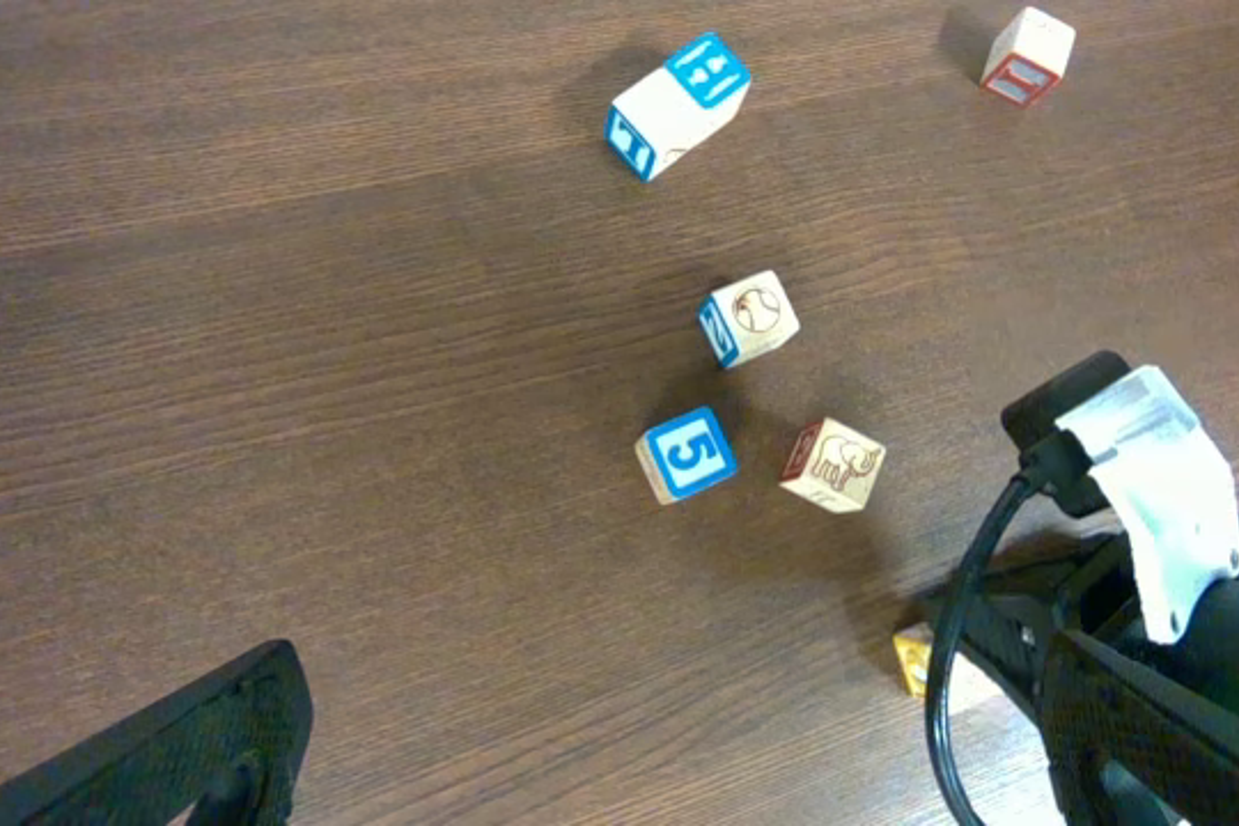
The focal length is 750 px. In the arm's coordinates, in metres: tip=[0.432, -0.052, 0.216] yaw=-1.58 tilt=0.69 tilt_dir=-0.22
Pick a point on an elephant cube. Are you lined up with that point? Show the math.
Elephant cube: pixel (838, 457)
Spot straight below the gripper: (584, 606)
Gap right in the picture ≈ 0.103 m
Gap up in the picture ≈ 0.062 m
Picture right, in the arm's axes = (cos(yaw), sin(yaw)) = (cos(-1.58), sin(-1.58)) = (-0.009, -1.000)
Picture up, in the arm's axes = (-sin(yaw), cos(yaw)) = (1.000, -0.009)
Move = gap right × picture right + gap up × picture up = 0.103 × (-0.009, -1.000) + 0.062 × (1.000, -0.009) = (0.061, -0.104) m
Target = tip + move = (0.432, -0.052) + (0.061, -0.104) = (0.493, -0.156) m
Distance to move = √(0.061² + (-0.104)²) = 0.121 m
Lined up (within 0.02 m)? 0.121 ≥ 0.02, so no
